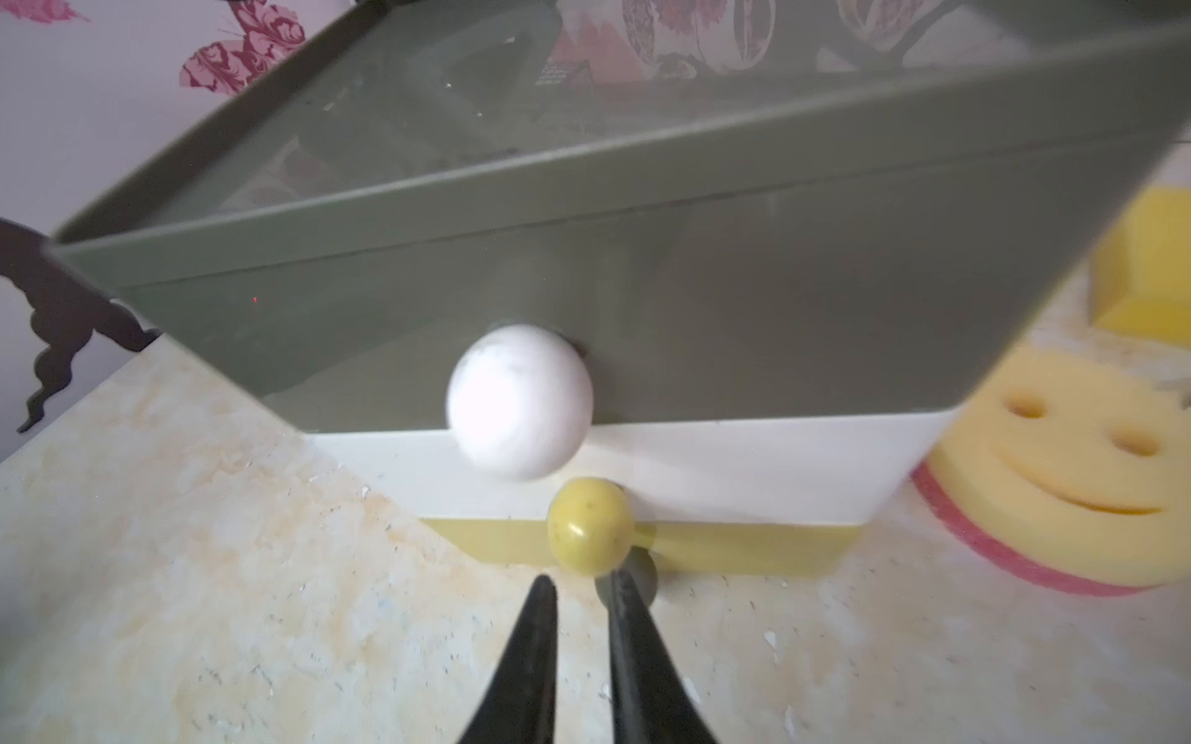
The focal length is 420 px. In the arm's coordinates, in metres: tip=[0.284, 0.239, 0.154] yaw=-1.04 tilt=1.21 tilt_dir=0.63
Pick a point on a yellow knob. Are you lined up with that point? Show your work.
Yellow knob: at (590, 534)
Where the gripper would land if it went straight down: (659, 686)
Error right in the picture ≈ -0.004 m
Error up in the picture ≈ 0.022 m
Picture right, in the arm's axes = (cos(yaw), sin(yaw)) = (cos(-1.04), sin(-1.04)) = (0.506, -0.862)
Picture up, in the arm's axes = (-sin(yaw), cos(yaw)) = (0.862, 0.506)
Move = error right · picture right + error up · picture up = -0.004 · (0.506, -0.862) + 0.022 · (0.862, 0.506) = (0.017, 0.015) m
Target = tip + move = (0.284, 0.239) + (0.017, 0.015) = (0.301, 0.254) m
Length of the move = √(0.017² + 0.015²) = 0.023 m
Lined up (within 0.02 m)? 0.023 ≥ 0.02, so no
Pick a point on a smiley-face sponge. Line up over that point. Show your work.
Smiley-face sponge: at (1070, 475)
Where the gripper would land if it went straight down: (659, 686)
Error right in the picture ≈ 0.183 m
Error up in the picture ≈ 0.061 m
Picture right, in the arm's axes = (cos(yaw), sin(yaw)) = (cos(-1.04), sin(-1.04)) = (0.506, -0.862)
Picture up, in the arm's axes = (-sin(yaw), cos(yaw)) = (0.862, 0.506)
Move = error right · picture right + error up · picture up = 0.183 · (0.506, -0.862) + 0.061 · (0.862, 0.506) = (0.145, -0.127) m
Target = tip + move = (0.284, 0.239) + (0.145, -0.127) = (0.429, 0.112) m
Length of the move = √(0.145² + (-0.127)²) = 0.193 m
Lined up to begin with (within 0.02 m)? 0.193 ≥ 0.02, so no
